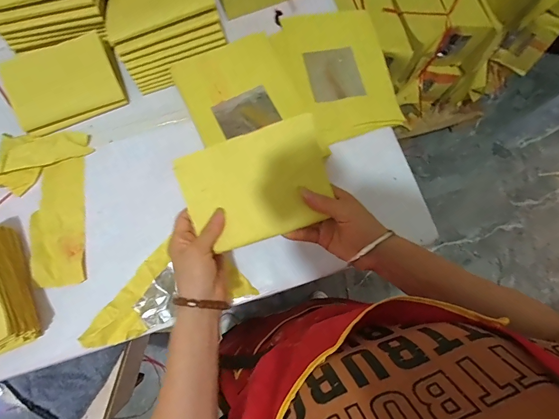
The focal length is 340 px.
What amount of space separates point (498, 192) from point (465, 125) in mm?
334

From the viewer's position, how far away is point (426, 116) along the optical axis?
154.4 centimetres

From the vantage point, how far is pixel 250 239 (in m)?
0.375

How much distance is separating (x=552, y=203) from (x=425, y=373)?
1.751 metres

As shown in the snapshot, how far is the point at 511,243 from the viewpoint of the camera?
60.37 inches

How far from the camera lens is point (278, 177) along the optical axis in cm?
36.8

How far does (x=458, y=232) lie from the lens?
160.1 centimetres

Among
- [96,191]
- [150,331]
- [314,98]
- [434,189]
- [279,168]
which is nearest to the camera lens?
[279,168]

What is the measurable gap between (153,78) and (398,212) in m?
0.442

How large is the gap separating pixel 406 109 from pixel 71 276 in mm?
1269

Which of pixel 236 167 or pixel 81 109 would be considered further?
pixel 81 109

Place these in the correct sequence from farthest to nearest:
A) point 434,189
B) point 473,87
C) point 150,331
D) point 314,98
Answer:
point 434,189, point 473,87, point 314,98, point 150,331

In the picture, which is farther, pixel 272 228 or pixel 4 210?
pixel 4 210

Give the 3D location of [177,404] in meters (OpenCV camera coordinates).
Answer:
(-0.095, 0.178, 0.304)

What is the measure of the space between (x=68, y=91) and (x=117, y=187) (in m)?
0.197

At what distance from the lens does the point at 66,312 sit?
1.556ft

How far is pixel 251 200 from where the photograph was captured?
373 millimetres

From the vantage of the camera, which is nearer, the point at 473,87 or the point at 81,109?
the point at 81,109

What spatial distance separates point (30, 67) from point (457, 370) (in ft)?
2.293

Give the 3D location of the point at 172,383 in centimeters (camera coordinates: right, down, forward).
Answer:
(-10.0, 16.2, 30.8)

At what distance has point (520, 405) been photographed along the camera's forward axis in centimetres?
18.1

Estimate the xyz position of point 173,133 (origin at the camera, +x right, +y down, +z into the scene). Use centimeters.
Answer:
(-17.1, -12.1, 53.0)

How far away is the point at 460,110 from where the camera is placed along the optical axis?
1559mm
